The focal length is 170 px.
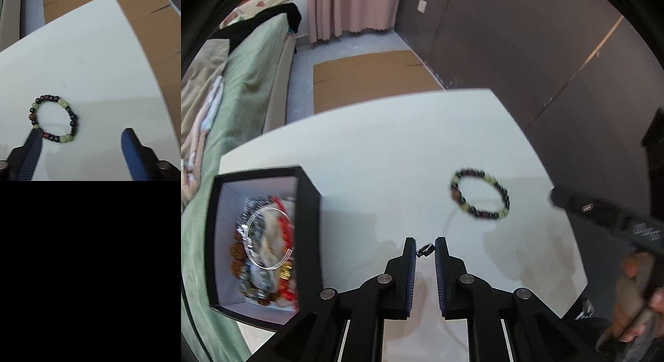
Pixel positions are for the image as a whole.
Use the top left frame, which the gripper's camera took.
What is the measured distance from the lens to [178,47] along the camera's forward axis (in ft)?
2.023

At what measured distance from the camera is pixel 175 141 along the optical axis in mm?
142

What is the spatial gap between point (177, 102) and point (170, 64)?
151 mm

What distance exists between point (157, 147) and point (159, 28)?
667 mm

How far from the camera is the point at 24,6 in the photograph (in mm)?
1137

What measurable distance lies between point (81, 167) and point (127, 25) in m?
0.179

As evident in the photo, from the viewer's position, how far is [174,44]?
62.9cm

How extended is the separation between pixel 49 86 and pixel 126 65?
0.341ft

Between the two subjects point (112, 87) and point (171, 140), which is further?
point (112, 87)

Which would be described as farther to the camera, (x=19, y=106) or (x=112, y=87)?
(x=19, y=106)

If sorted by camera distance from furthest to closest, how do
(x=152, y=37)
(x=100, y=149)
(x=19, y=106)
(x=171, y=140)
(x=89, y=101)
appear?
1. (x=152, y=37)
2. (x=19, y=106)
3. (x=89, y=101)
4. (x=100, y=149)
5. (x=171, y=140)

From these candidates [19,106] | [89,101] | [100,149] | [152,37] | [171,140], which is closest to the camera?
[171,140]

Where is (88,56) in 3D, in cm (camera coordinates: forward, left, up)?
(21.2, 0.3, 4.2)

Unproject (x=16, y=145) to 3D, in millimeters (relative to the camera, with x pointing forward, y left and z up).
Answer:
(211, 102, -77)

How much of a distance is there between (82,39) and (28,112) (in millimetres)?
124

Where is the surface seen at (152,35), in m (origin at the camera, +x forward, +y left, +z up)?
(0.678, -0.273, 0.236)

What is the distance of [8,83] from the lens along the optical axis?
25.5 centimetres

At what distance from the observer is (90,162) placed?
16.9 cm

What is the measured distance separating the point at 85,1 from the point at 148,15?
0.395 meters

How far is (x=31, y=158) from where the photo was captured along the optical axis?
0.090m

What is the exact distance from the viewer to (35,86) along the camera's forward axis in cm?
23.1

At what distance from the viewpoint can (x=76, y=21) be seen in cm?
24.2

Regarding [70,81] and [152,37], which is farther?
[152,37]
